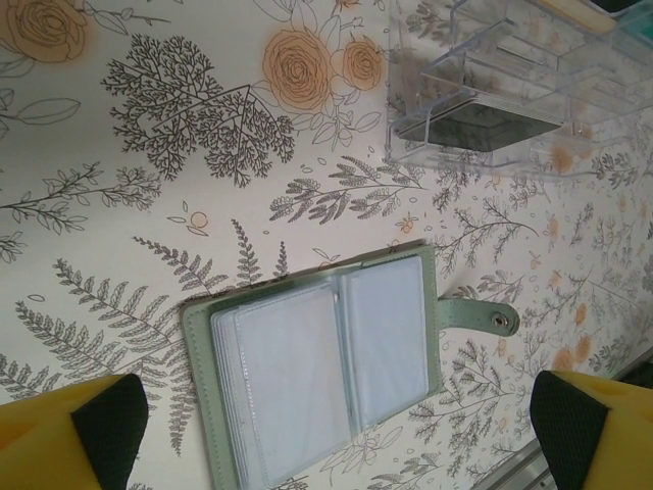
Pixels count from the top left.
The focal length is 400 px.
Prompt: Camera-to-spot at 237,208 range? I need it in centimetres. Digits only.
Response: 19.0

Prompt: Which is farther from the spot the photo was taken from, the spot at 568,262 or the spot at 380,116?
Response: spot at 568,262

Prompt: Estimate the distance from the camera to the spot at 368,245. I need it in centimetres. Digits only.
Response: 23.5

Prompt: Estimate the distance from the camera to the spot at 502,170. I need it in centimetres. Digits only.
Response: 29.8

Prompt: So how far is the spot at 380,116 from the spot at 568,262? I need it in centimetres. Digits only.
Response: 25.3

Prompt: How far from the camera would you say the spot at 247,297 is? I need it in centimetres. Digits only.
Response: 19.3

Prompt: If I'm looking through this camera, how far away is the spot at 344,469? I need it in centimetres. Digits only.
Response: 24.1

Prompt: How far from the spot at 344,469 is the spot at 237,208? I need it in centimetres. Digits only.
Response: 17.0

